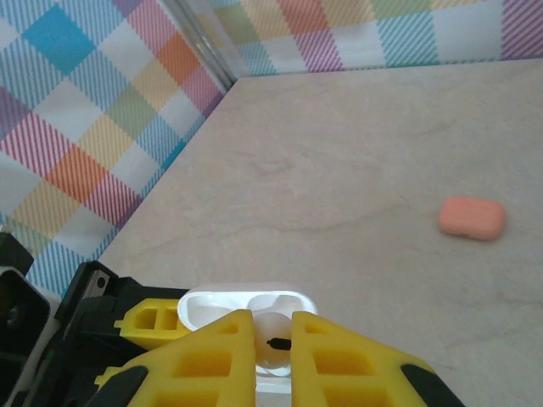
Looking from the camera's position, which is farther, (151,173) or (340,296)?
(151,173)

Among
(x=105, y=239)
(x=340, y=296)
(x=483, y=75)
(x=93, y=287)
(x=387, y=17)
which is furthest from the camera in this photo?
(x=105, y=239)

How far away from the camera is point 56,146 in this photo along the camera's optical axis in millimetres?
628

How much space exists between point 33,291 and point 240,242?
385 millimetres

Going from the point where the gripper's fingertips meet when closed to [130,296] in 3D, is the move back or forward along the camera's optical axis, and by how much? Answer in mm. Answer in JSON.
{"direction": "forward", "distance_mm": 73}

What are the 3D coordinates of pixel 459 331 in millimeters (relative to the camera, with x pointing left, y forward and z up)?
(-180, 311, -120)

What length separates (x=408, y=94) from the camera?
52.1 cm

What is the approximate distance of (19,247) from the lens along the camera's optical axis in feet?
0.445

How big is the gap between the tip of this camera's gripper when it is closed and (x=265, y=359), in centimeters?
0.9

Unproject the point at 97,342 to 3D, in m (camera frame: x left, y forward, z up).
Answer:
(0.081, 0.158, -0.066)

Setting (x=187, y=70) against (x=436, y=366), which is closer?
(x=436, y=366)

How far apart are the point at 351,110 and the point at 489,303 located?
36.3cm

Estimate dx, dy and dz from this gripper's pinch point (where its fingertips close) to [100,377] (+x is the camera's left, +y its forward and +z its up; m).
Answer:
(0.073, 0.048, -0.039)

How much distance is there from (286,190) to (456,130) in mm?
250

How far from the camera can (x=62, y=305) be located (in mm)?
171

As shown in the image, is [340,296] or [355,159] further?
[355,159]

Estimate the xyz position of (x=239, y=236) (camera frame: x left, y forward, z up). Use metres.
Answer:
(0.043, 0.519, -0.049)

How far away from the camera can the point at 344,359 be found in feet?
0.232

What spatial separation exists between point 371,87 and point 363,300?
37.7cm

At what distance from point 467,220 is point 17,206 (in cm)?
71.1

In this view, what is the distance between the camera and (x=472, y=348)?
0.299 metres

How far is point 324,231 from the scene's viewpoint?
1.473 ft

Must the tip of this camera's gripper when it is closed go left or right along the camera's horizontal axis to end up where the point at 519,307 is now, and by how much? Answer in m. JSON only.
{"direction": "right", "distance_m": 0.227}

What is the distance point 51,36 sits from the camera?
590mm

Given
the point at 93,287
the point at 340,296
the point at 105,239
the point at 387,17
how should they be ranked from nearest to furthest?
the point at 93,287 → the point at 340,296 → the point at 387,17 → the point at 105,239

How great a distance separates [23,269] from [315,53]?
25.66 inches

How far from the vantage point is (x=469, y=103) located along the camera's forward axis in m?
0.455
